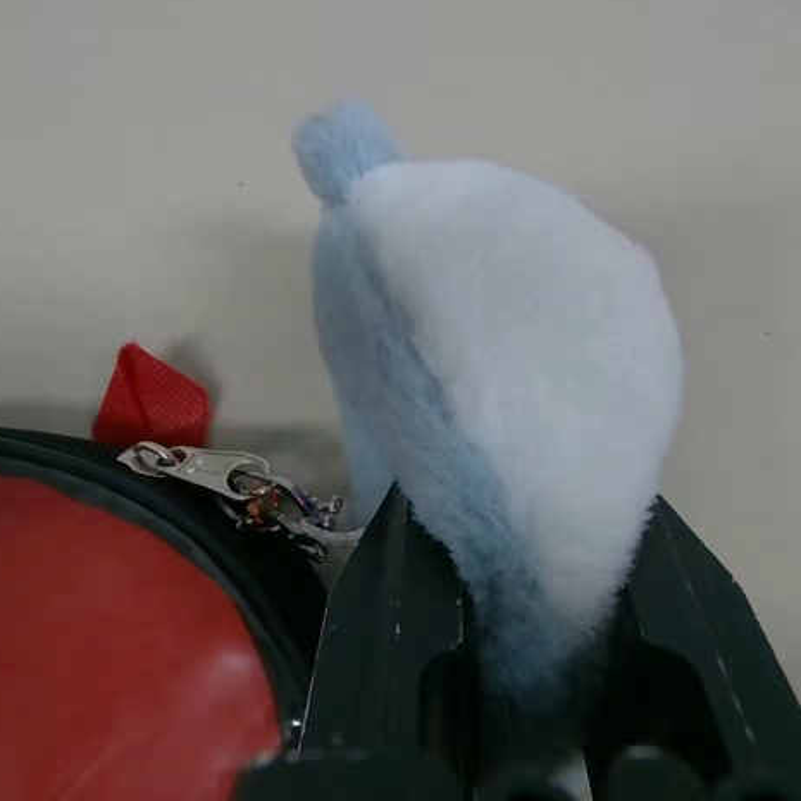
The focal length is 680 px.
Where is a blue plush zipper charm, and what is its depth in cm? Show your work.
Location: (498, 407)
Edges: (459, 161), (583, 714)
Apparent span = sqrt((583 - 459)^2 + (714 - 161)^2) = 567 px
Actual span: about 5.7 cm
Depth = focal length * actual span / apparent span = 680 * 5.7 / 567 = 6.8 cm
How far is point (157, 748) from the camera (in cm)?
11.2
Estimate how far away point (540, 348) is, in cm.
6.5
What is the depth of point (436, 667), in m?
0.057
